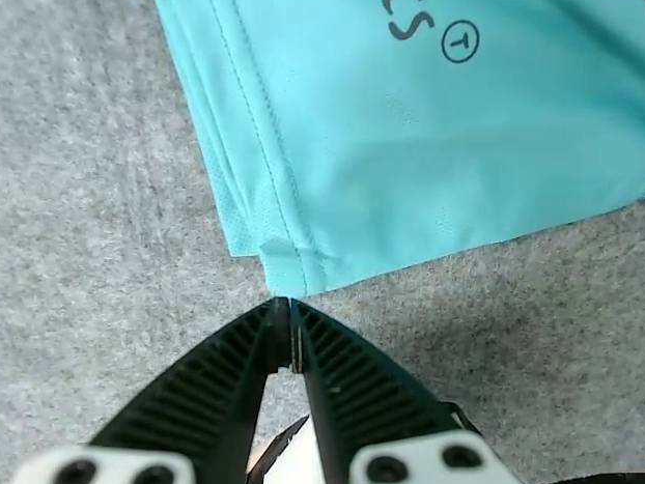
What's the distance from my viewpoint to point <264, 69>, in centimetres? I'd say 14.8 centimetres.
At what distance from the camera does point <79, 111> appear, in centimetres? Close to 15.3 centimetres.
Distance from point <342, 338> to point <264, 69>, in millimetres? roughly 88 millimetres
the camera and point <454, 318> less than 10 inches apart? Yes.
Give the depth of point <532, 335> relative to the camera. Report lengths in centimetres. It's 19.3 centimetres away.
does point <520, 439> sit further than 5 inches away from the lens Yes.
